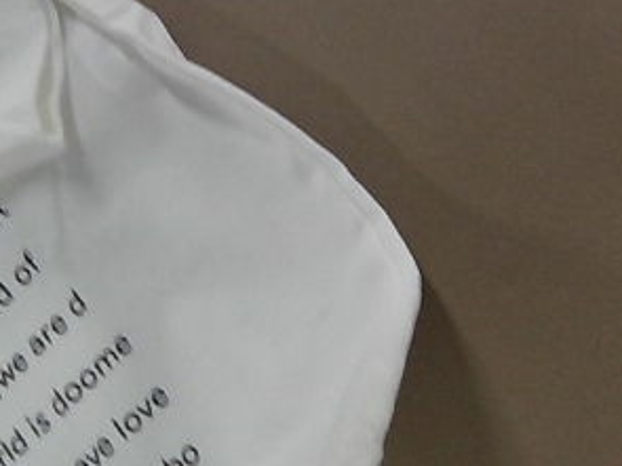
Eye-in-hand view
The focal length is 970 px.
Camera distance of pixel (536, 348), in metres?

0.312 metres

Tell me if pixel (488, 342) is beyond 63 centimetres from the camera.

Nope

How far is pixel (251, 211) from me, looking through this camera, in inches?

13.1 inches

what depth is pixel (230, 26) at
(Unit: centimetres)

34.1 centimetres

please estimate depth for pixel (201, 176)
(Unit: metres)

0.339 metres

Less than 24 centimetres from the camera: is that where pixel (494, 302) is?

Nope

